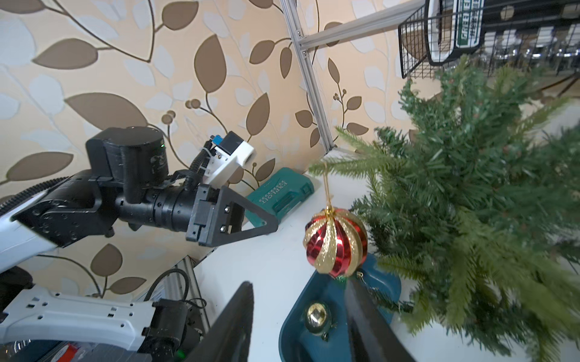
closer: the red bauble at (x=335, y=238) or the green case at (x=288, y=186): the red bauble
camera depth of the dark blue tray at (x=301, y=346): 42.1 cm
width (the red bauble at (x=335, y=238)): 7.3 cm
